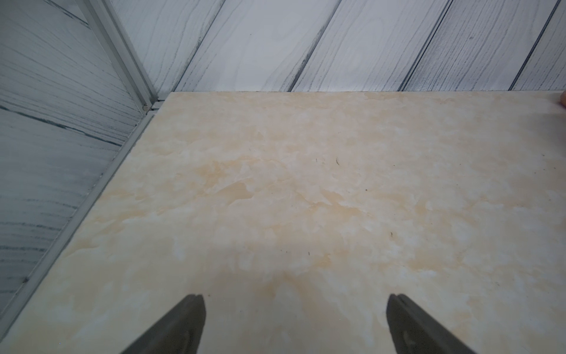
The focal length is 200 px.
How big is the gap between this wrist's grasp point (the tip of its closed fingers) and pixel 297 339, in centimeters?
7.4

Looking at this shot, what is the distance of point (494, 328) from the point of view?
15.2cm

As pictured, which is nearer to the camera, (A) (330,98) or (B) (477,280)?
(B) (477,280)

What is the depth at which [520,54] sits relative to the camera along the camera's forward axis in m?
0.357

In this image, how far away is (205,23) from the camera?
32.4 cm

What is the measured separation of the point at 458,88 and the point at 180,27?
52.2cm

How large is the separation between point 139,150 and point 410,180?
0.355 metres

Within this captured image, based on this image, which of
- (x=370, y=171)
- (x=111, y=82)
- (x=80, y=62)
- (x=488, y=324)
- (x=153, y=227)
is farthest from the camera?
(x=111, y=82)

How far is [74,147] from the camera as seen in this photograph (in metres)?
0.271

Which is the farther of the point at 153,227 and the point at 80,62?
the point at 80,62

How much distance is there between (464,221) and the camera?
0.209 m

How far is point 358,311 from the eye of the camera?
156 millimetres

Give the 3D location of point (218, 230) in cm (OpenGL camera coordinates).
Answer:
(-7.1, -4.2, -19.9)

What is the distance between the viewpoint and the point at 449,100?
365 mm

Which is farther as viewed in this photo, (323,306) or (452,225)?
(452,225)

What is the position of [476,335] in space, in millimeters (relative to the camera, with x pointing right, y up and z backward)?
(142, -105, -149)

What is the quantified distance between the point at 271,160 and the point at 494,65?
0.452 metres

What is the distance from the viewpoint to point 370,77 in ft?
1.251

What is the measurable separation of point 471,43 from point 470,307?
0.414 m

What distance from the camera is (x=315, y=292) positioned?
165 millimetres

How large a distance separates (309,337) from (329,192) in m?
0.133

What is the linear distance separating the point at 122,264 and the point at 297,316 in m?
0.161

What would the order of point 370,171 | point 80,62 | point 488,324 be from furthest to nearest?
point 80,62
point 370,171
point 488,324

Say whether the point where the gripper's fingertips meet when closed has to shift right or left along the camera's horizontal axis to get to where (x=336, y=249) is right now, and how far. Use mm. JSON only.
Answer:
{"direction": "right", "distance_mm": 44}

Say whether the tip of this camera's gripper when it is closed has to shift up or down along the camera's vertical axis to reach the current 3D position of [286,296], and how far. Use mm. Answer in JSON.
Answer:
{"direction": "down", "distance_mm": 34}

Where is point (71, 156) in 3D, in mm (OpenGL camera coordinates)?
(-294, 37, -267)

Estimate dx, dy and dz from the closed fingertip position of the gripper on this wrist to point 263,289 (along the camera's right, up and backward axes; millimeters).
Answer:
(-22, -31, -71)
